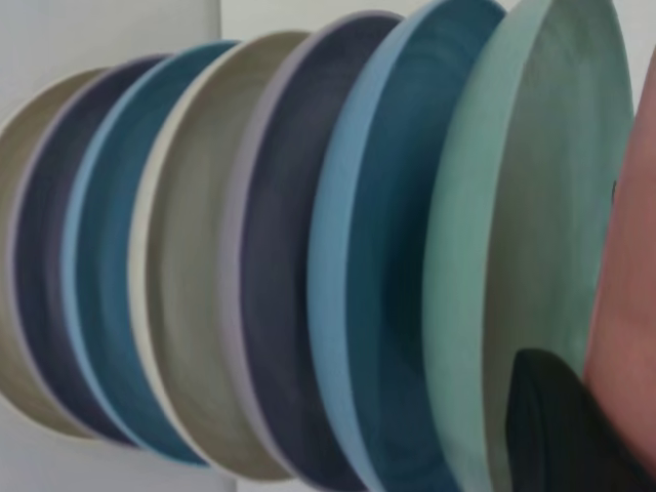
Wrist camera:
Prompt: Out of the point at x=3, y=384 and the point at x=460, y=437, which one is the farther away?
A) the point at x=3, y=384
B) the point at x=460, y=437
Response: A

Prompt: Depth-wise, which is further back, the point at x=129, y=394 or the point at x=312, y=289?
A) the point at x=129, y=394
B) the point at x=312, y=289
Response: A

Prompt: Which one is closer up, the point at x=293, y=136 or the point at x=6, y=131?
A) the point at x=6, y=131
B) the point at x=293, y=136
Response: B

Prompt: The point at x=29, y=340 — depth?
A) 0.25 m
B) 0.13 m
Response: A

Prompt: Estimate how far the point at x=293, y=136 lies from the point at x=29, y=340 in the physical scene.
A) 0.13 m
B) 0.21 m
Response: A

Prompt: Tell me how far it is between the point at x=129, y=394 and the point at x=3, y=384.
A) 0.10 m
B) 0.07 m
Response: B

